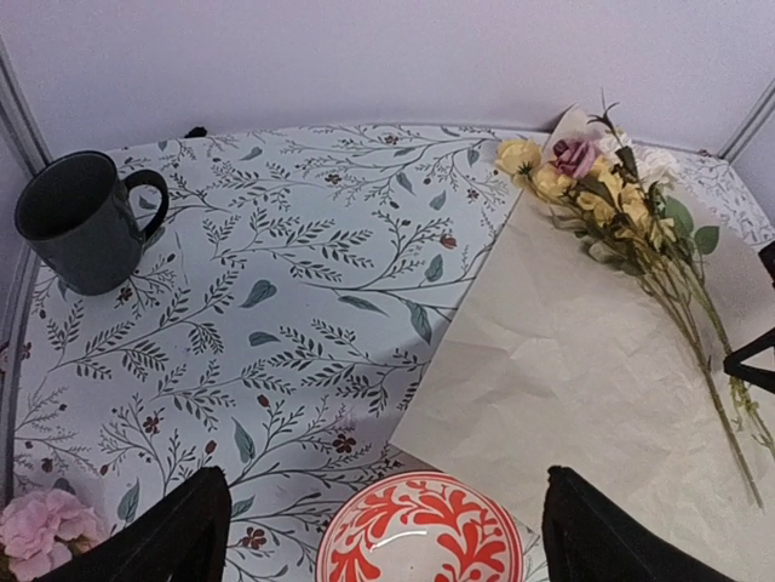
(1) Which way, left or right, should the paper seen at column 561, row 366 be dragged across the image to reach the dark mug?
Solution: left
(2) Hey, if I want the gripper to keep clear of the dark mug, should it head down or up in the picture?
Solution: down
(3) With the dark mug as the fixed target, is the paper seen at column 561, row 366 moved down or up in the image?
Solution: up
